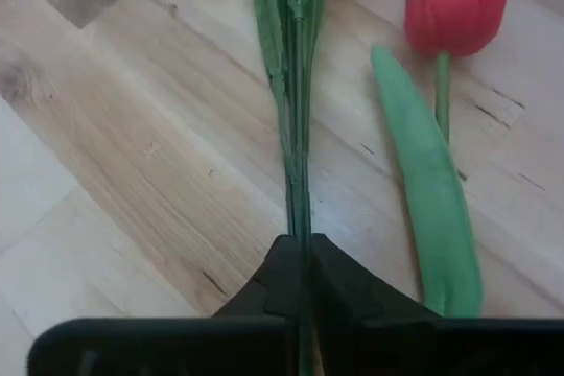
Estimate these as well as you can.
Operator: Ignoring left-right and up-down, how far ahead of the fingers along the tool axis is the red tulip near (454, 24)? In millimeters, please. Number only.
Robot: 11
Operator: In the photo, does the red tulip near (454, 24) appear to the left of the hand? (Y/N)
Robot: N
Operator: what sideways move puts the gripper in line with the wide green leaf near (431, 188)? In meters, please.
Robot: right by 0.034
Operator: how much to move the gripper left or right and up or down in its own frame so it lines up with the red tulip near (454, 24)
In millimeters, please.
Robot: right by 42, up by 66
